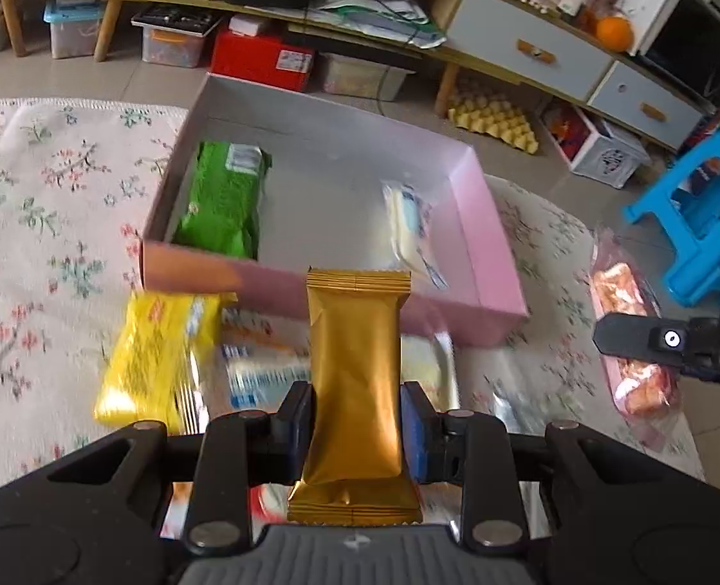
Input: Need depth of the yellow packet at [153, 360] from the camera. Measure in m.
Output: 0.223 m
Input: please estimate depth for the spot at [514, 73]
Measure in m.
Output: 1.085 m
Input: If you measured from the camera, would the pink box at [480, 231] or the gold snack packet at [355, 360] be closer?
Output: the gold snack packet
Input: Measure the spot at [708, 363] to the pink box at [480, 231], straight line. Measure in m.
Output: 0.272 m
